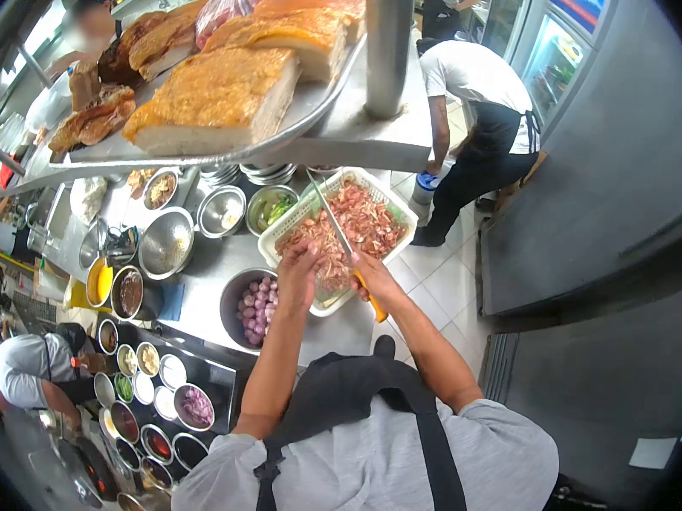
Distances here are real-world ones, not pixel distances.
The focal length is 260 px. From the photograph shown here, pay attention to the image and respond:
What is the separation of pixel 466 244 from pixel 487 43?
166.8cm

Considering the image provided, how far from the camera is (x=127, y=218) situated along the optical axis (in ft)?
2.586

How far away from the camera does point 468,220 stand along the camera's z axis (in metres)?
1.589

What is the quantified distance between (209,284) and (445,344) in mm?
669

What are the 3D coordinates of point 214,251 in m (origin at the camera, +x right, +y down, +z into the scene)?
(-0.406, -0.010, 0.775)

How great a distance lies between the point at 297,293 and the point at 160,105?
15.46 inches

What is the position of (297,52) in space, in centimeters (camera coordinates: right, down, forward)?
(-2.9, -13.7, 13.5)

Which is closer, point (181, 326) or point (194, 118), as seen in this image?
point (194, 118)

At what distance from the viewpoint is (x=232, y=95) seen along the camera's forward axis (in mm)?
108

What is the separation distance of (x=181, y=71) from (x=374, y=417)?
389mm

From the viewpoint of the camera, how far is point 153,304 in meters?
0.681

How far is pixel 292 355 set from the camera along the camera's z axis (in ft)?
1.462

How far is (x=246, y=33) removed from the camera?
129 millimetres

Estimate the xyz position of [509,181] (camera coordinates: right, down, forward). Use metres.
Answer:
(0.640, -0.272, 0.810)

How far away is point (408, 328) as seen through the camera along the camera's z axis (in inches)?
18.25

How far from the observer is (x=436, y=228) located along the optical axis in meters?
1.383

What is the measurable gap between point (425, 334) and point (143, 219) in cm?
95.0

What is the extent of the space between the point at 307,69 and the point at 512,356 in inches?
52.43

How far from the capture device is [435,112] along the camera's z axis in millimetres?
868
